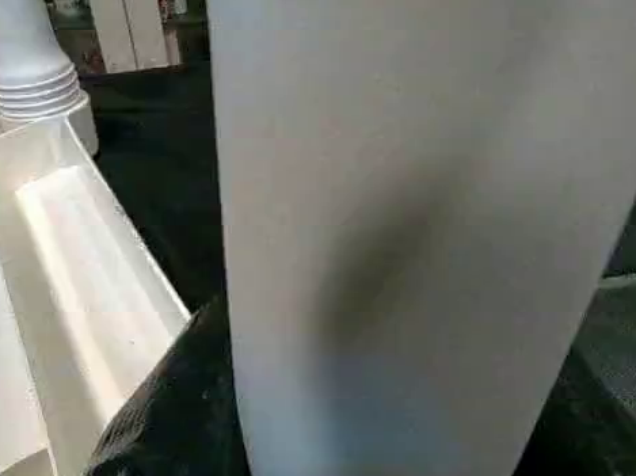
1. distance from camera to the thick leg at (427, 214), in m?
0.046
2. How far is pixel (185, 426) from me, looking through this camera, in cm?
6.2
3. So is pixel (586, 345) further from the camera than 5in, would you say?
yes
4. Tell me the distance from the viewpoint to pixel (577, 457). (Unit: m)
0.062
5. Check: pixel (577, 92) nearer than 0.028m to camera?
no
